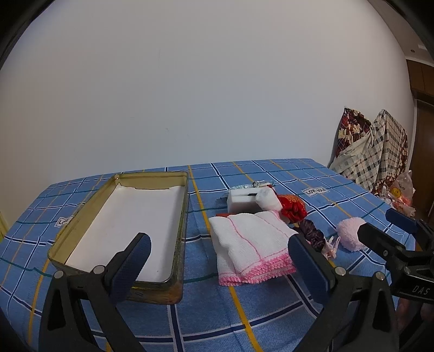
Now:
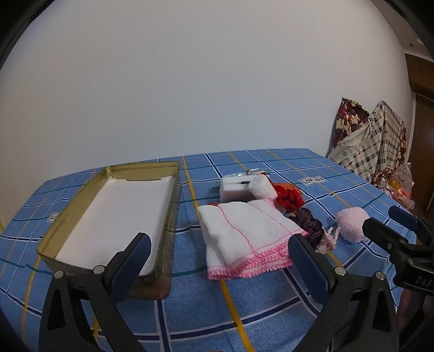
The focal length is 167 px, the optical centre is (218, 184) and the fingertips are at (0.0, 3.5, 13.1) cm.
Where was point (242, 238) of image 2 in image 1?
[250, 247]
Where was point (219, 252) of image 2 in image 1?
[230, 260]
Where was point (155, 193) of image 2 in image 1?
[164, 202]
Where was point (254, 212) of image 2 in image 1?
[261, 223]
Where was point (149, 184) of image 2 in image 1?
[158, 193]
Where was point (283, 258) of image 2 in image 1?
[287, 266]
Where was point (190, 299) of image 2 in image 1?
[201, 303]
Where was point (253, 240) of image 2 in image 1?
[261, 249]
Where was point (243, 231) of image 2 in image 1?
[251, 241]
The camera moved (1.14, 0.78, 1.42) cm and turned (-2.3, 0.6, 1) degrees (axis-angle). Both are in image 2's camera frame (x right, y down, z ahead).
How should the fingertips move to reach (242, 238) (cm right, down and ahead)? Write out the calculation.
Same point in image 1: (250, 247)
Lens distortion: small
With the camera's turn undone = (250, 247) rotated by (2.3, -0.6, -1) degrees = (249, 239)
Shift in x = 249 − 242 = 7 px, too small to triangulate
Depth ≈ 16.6 cm
Right of the camera ≈ 2.5 cm
Down from the camera ≈ 5.6 cm
Offset = (right, down, depth) − fingertips = (2.5, 5.6, 16.6) − (0.0, 3.5, 13.1) = (2.5, 2.1, 3.5) cm
Between the fingers? no
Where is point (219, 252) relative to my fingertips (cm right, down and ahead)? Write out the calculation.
Same point in image 1: (230, 260)
Lens distortion: small
With the camera's turn undone = (230, 260) rotated by (2.3, -0.6, -1) degrees = (229, 252)
Shift in x = 229 − 219 = 10 px
Pixels from centre = 229 − 218 = 11 px
Depth = (focal length × move right − pixels from centre × move ahead) ÷ shift = (167 × 1.14 − 11 × 1.42) ÷ 10 = (190.38 − 15.62) ÷ 10 = 174.76 ÷ 10 = 17.5 cm
Right of the camera ≈ 0.2 cm
Down from the camera ≈ 7.6 cm
Offset = (right, down, depth) − fingertips = (0.2, 7.6, 17.5) − (0.0, 3.5, 13.1) = (0.2, 4.1, 4.4) cm
Between the fingers? no
